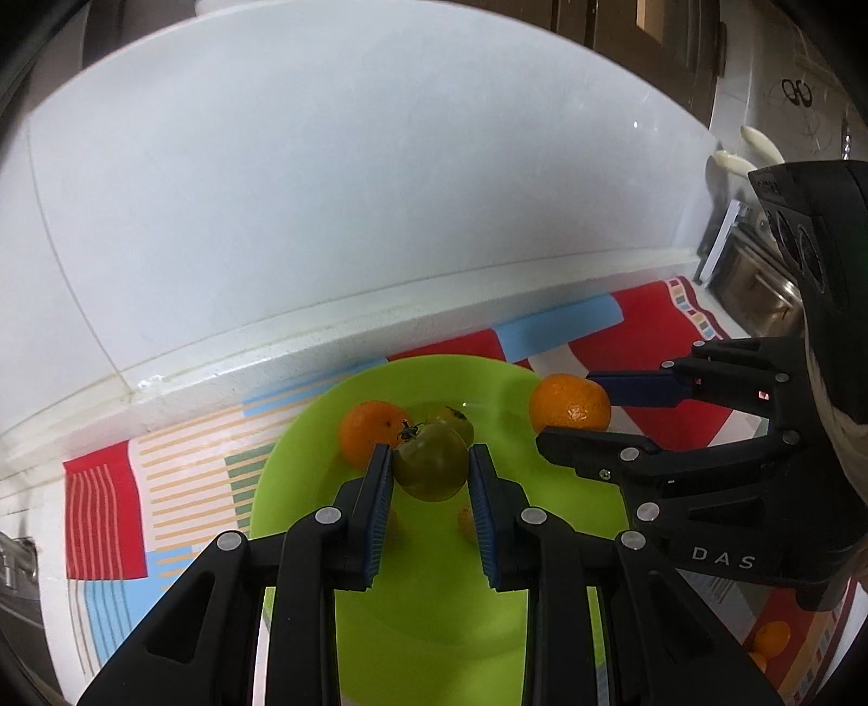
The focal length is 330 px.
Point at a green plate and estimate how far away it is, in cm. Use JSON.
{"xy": [429, 636], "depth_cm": 12.0}
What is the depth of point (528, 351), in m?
0.254
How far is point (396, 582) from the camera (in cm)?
13.9
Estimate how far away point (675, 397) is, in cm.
12.1
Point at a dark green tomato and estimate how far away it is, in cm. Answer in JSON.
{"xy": [432, 461], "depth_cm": 10.4}
